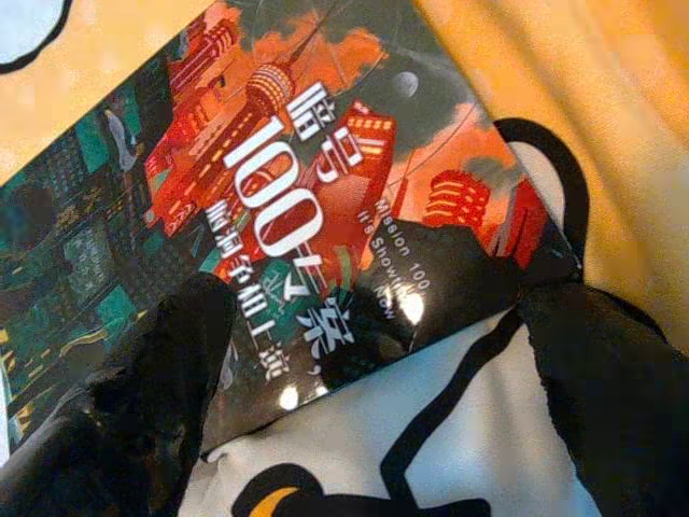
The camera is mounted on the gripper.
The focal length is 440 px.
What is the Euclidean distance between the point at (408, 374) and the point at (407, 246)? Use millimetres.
34
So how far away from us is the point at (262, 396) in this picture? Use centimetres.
13.1
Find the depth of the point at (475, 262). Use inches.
4.3
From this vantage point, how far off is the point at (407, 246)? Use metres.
0.117
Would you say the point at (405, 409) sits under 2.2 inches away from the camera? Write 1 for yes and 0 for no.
0
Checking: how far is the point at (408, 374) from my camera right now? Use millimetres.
116
